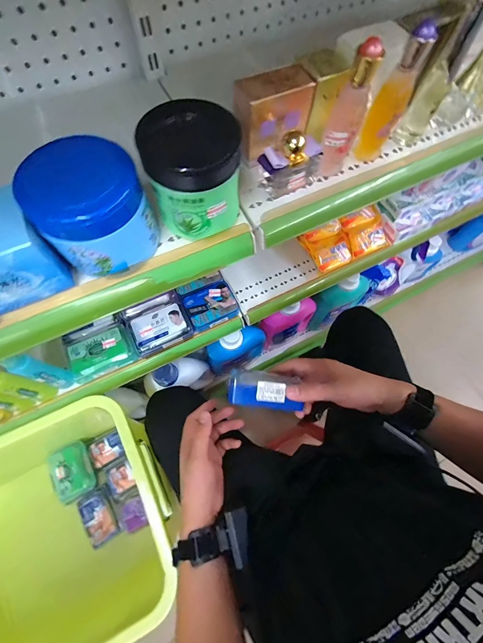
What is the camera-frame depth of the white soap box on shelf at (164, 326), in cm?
55.1
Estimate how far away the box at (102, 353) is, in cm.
52.5
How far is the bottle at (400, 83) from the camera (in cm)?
32.7
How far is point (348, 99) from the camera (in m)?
0.30
